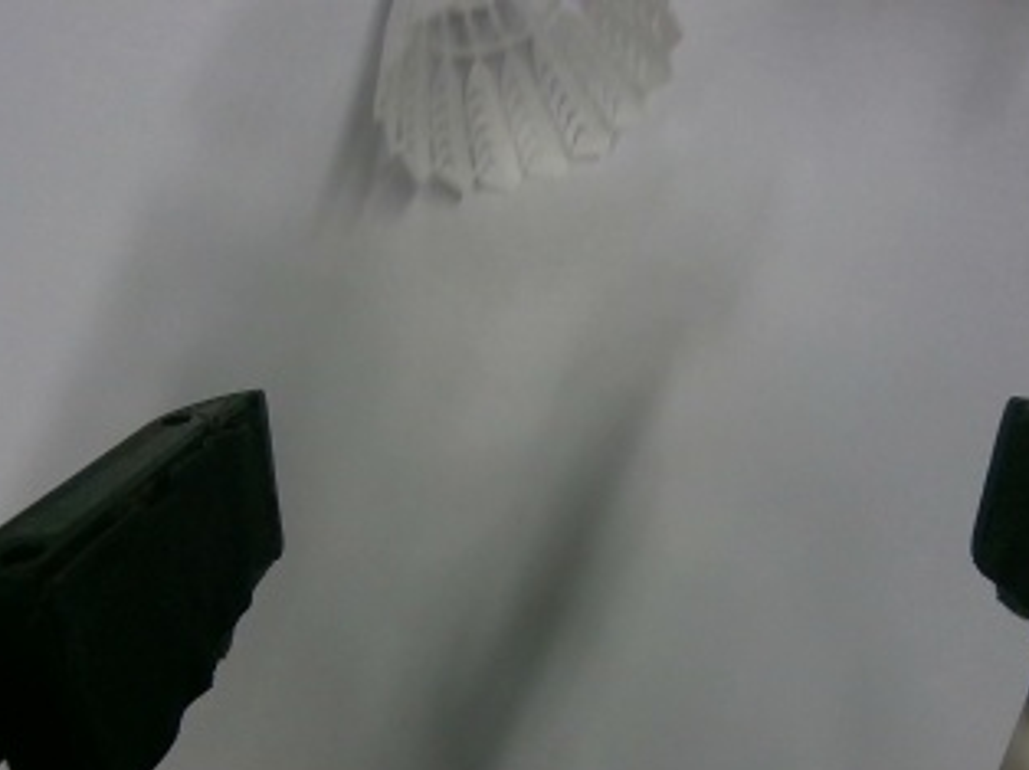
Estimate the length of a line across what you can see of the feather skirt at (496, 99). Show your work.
Physical span ≈ 6.9 cm
Edges: (371, 99), (647, 99)
Span in pixels = 647 - 371 = 276 px
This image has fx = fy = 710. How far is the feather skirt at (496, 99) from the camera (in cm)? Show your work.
Distance from the camera = focal length × physical span / span in pixels = 710 × 6.9 / 276 = 17.8 cm
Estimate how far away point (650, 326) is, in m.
0.18
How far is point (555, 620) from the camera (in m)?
0.18
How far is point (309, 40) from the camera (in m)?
0.17
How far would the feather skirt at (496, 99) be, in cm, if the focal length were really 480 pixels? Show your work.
Distance from the camera = focal length × physical span / span in pixels = 480 × 6.9 / 276 = 12.0 cm
